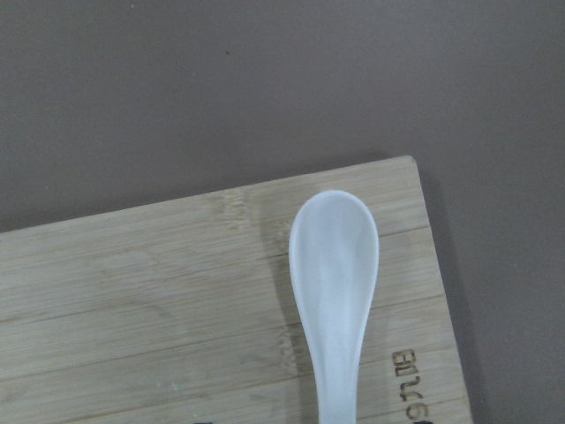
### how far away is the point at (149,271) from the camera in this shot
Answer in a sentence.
From the lens, the point at (149,271) is about 180 millimeters away.

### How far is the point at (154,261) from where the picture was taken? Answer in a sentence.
Seen from the camera, the point at (154,261) lies at a depth of 180 millimeters.

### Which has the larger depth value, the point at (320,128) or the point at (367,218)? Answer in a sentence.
When the point at (320,128) and the point at (367,218) are compared by camera distance, the farther is the point at (320,128).

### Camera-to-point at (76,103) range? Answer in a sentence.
The z-distance from the camera to the point at (76,103) is 202 millimeters.

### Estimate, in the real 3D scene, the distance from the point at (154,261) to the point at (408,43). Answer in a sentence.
The distance from the point at (154,261) to the point at (408,43) is 162 millimeters.

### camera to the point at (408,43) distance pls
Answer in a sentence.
Measured from the camera, the point at (408,43) is 206 millimeters away.

